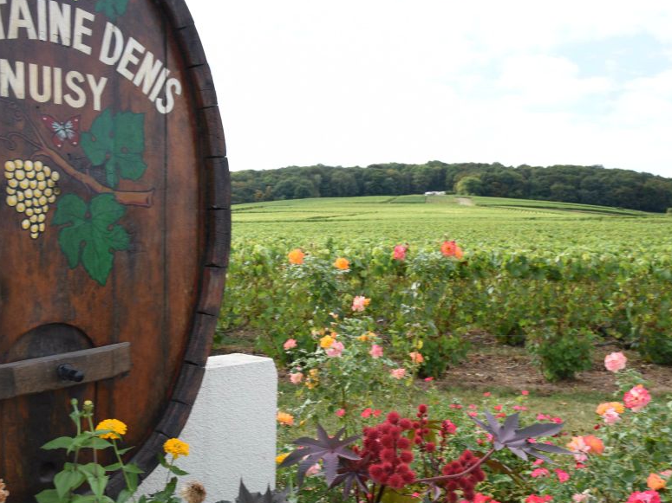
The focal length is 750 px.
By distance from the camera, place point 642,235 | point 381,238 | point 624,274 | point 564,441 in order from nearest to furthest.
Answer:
point 564,441 < point 624,274 < point 381,238 < point 642,235

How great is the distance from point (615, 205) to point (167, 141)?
3971 cm

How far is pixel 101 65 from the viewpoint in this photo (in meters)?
1.72

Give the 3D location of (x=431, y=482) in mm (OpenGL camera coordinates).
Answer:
(255, -621, -2016)

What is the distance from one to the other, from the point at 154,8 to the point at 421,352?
5306mm

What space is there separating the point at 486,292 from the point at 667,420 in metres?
4.60

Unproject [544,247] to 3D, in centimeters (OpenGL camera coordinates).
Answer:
(241, 5, -878)

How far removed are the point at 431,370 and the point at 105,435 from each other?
555 centimetres

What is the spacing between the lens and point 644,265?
7.22 meters

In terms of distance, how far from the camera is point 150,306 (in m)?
1.85

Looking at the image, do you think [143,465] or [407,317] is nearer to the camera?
[143,465]

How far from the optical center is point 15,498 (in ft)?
5.28

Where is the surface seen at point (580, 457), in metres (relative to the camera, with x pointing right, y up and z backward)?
(0.88, -0.74, -2.72)

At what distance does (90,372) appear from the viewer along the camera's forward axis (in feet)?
5.51

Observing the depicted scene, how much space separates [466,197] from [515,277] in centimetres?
3612

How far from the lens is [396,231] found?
1753 centimetres

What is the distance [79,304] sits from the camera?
5.54 feet

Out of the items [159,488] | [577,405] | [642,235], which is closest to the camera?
[159,488]

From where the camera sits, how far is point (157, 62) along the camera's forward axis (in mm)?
1837

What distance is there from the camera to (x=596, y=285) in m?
7.24

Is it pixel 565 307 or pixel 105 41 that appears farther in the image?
pixel 565 307

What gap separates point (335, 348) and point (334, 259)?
2.95 meters

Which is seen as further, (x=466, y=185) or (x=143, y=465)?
(x=466, y=185)
